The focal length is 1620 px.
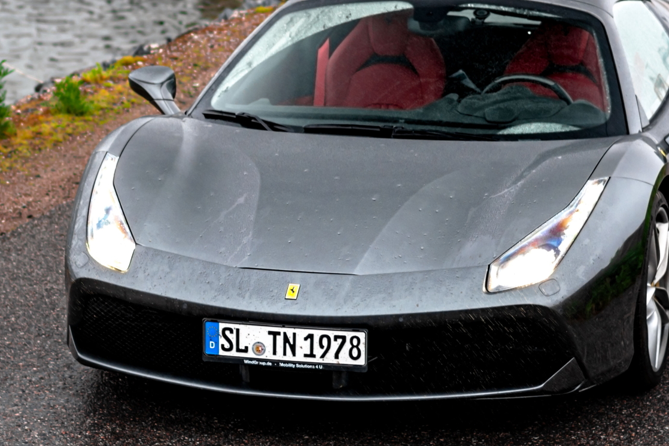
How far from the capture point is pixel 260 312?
490 cm

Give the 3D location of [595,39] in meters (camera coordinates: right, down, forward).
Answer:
(0.95, -0.67, 5.88)

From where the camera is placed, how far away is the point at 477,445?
514cm

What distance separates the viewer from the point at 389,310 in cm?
486

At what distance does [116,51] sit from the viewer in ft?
57.8

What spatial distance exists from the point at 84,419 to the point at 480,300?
141 cm

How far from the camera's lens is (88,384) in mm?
5664

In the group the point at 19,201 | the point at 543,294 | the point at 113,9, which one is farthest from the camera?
the point at 113,9

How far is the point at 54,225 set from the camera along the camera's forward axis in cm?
761

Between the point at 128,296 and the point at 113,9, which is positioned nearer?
the point at 128,296

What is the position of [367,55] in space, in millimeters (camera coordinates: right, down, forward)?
(123, -628, 6039)

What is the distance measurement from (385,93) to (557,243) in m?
1.13

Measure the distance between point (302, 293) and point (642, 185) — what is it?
4.05 feet

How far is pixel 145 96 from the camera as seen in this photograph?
6.17m

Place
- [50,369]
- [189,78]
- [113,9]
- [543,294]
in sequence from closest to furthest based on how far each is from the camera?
[543,294] < [50,369] < [189,78] < [113,9]

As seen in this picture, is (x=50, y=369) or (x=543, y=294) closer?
(x=543, y=294)

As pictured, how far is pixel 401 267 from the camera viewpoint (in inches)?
195

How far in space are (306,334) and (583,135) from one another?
1349 mm

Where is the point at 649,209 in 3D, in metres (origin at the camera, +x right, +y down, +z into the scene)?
(1.03, -0.05, 5.33)

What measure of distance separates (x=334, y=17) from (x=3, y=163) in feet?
11.0

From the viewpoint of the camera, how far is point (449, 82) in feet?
19.3

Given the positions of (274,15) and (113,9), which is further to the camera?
(113,9)

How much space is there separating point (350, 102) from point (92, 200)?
105cm
